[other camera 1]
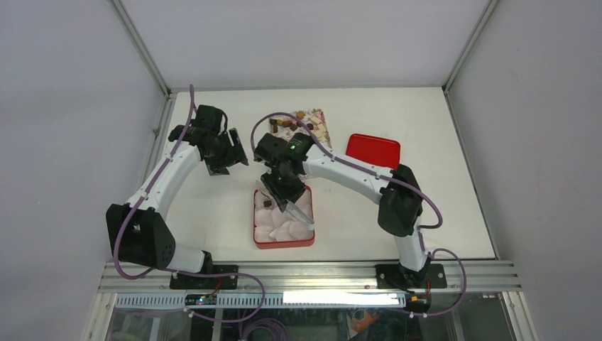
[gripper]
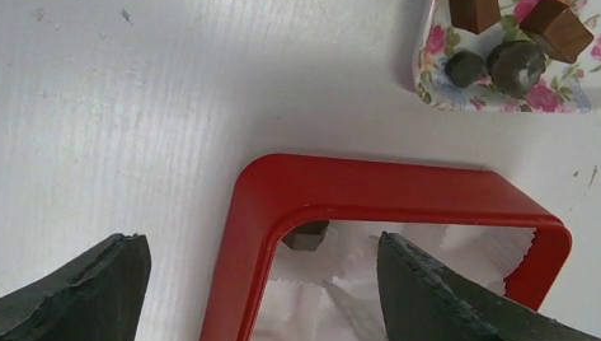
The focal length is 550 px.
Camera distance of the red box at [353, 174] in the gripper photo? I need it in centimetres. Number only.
29.0

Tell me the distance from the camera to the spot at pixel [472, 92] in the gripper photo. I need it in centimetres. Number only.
30.4

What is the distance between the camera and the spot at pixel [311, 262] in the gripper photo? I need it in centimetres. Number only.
31.3

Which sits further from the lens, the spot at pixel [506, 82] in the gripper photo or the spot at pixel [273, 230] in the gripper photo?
spot at pixel [506, 82] in the gripper photo

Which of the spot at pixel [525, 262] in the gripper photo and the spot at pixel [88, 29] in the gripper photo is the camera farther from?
spot at pixel [525, 262] in the gripper photo

